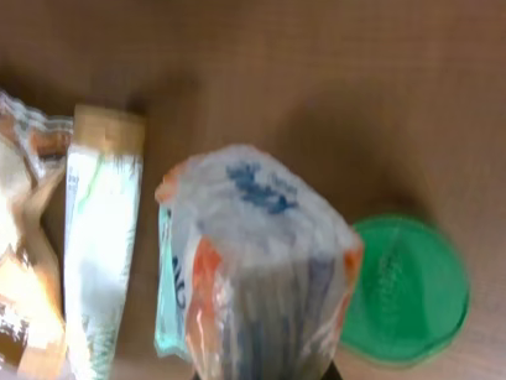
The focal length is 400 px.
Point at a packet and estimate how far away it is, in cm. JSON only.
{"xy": [105, 151], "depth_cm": 25.9}
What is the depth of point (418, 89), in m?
0.24
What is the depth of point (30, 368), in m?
0.34
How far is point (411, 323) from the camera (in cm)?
17.3
